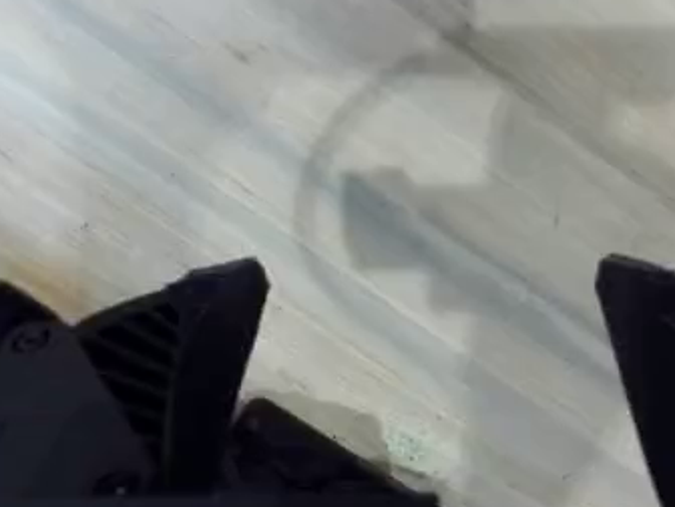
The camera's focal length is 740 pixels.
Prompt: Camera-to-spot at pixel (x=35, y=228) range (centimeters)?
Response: 46.1 centimetres.

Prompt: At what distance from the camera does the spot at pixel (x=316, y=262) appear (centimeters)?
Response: 44.5 centimetres.

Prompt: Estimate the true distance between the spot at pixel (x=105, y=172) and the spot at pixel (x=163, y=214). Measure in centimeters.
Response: 4.1 centimetres.

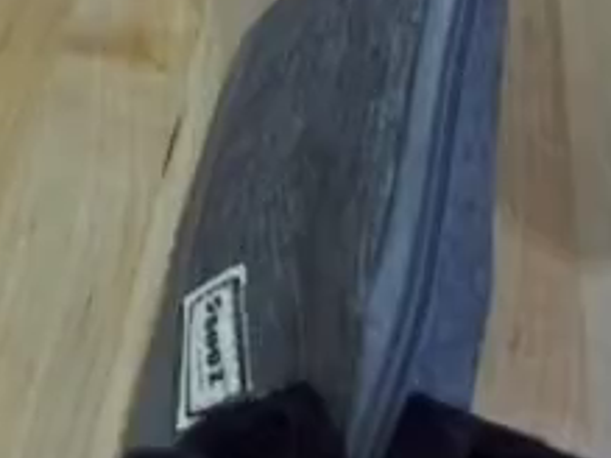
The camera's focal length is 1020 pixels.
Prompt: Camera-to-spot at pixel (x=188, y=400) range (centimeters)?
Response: 22.8 centimetres.

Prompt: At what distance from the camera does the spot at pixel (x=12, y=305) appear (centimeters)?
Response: 27.6 centimetres.

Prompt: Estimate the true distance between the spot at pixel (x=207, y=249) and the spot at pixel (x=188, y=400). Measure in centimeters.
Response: 4.1 centimetres.

